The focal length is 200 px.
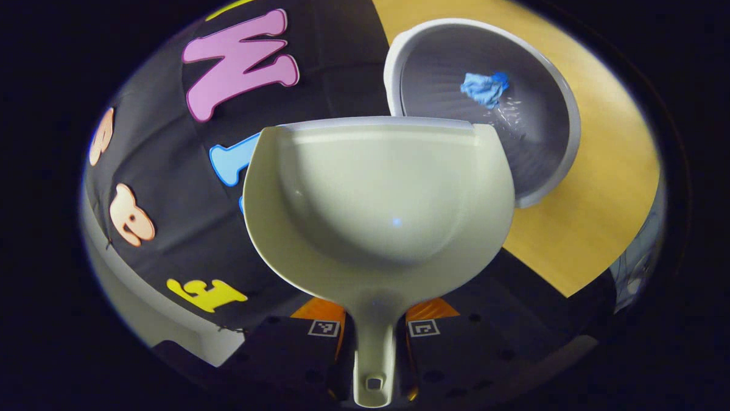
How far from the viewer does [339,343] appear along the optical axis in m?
0.068

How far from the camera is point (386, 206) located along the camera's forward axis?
0.165 m

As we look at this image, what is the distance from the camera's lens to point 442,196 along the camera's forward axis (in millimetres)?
160

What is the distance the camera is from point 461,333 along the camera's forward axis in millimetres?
65

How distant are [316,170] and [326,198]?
0.030 meters

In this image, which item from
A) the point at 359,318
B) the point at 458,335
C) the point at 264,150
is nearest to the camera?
the point at 458,335

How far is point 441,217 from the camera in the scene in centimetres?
16.0

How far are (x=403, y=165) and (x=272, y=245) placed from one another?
0.131 m

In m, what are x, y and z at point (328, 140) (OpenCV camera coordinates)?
(-0.033, -0.066, 0.165)

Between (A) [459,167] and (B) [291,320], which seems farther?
(A) [459,167]

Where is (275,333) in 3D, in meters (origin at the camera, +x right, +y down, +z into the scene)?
(-0.044, 0.070, 0.067)

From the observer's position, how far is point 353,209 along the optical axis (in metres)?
0.168

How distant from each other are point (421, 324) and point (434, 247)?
89 millimetres

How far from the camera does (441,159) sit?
159 mm

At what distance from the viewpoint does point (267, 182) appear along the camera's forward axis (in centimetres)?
15.6

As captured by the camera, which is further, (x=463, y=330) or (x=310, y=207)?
(x=310, y=207)

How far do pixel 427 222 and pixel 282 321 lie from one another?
0.138 meters

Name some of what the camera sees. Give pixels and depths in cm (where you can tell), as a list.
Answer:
- garbage bin [550,167]
- dustpan [379,198]: 16.5 cm
